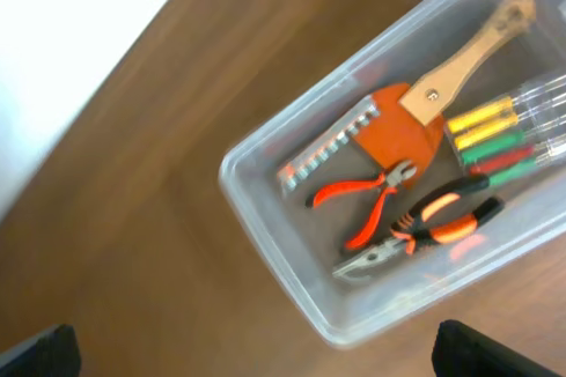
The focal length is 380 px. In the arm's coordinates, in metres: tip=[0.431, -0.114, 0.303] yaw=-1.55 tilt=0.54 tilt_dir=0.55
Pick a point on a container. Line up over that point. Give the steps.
Container: pixel (298, 235)
Spot straight below the gripper: (343, 242)
Offset right in the image ≈ -0.049 m
Offset up in the image ≈ 0.006 m
Image right, in the arm's axes = (cos(yaw), sin(yaw)) = (cos(-1.55), sin(-1.55)) = (0.021, -1.000)
Image up, in the arm's axes = (-sin(yaw), cos(yaw)) = (1.000, 0.021)
Move = offset right × image right + offset up × image up = -0.049 × (0.021, -1.000) + 0.006 × (1.000, 0.021) = (0.005, 0.049) m
New position = tip + move = (0.431, -0.114) + (0.005, 0.049) = (0.436, -0.065) m
Length of the move = √(0.005² + 0.049²) = 0.049 m
Lined up already (within 0.02 m)? 0.049 ≥ 0.02, so no
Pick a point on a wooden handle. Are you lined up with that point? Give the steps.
Wooden handle: pixel (432, 94)
Spot straight below the gripper: (343, 242)
Offset right in the image ≈ 0.080 m
Offset up in the image ≈ 0.142 m
Image right, in the arm's axes = (cos(yaw), sin(yaw)) = (cos(-1.55), sin(-1.55)) = (0.021, -1.000)
Image up, in the arm's axes = (-sin(yaw), cos(yaw)) = (1.000, 0.021)
Move = offset right × image right + offset up × image up = 0.080 × (0.021, -1.000) + 0.142 × (1.000, 0.021) = (0.144, -0.077) m
New position = tip + move = (0.431, -0.114) + (0.144, -0.077) = (0.575, -0.191) m
Length of the move = √(0.144² + (-0.077)²) = 0.163 m
Lined up (within 0.02 m)? 0.163 ≥ 0.02, so no
